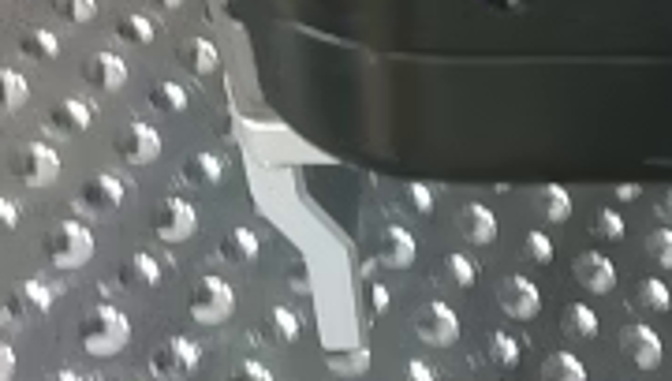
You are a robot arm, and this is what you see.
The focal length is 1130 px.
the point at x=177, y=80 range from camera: 25.2 cm.
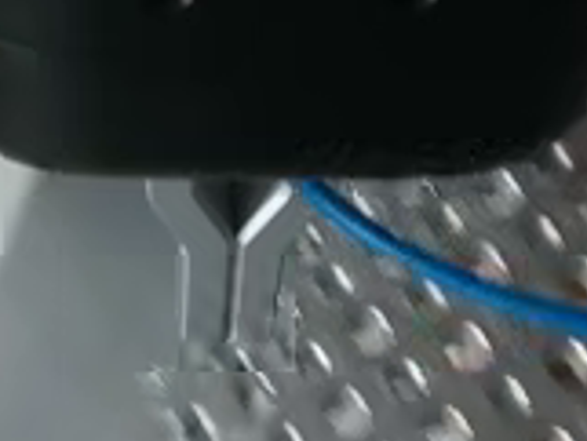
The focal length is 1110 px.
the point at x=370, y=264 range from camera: 24.9 cm.
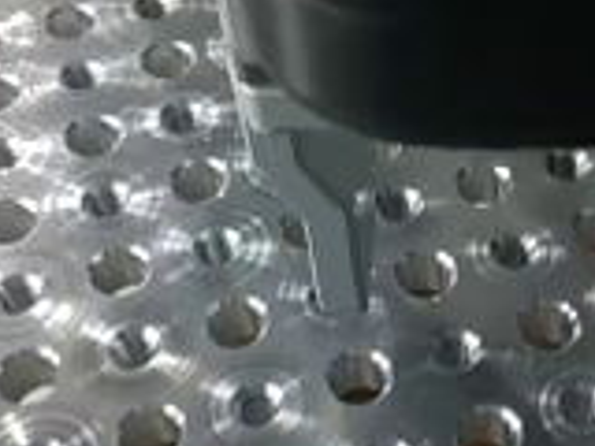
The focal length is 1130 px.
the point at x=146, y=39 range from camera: 20.6 cm.
